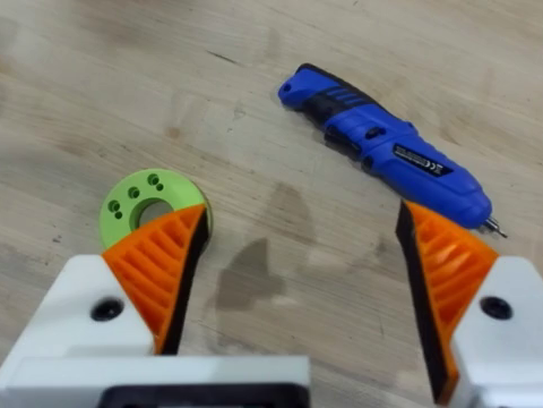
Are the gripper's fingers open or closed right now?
Open, with a gap between them.

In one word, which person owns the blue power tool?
Unknown

Along the viewing direction, how far away is point (308, 175), in millimeters?
About 335 mm.

the screwdriver at (386, 143) further than 200 mm from cam
(Y/N)
Y.

Distance, the screwdriver at (386, 143) to point (381, 56), in millimeters?
About 103 mm.

What's the z-distance of point (381, 56) from the camera, in millimeters?
About 349 mm.

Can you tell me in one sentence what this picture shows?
A gripper with orange ribbed fingers is held open above a pale wooden surface, where a blue and black electric screwdriver and a lime-green ring with small holes are lying.

